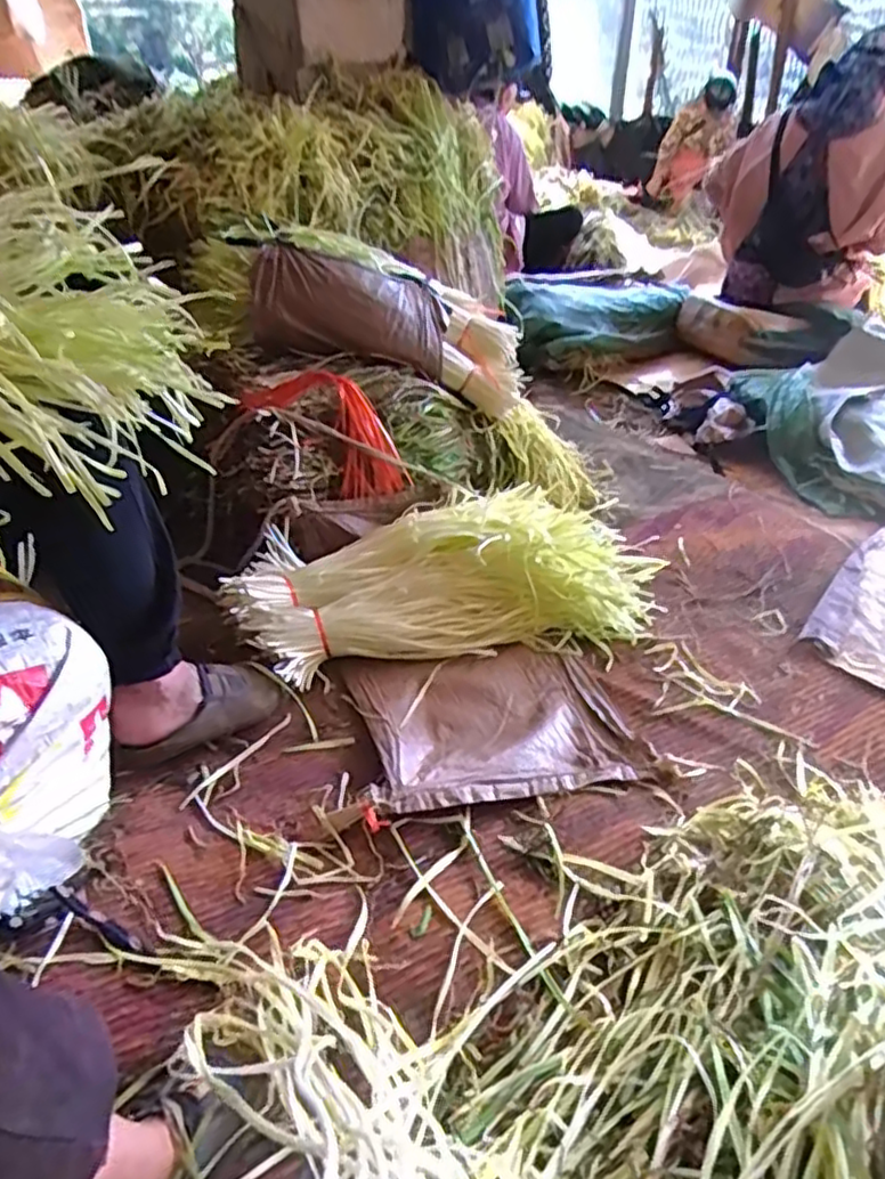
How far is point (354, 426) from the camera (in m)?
1.147
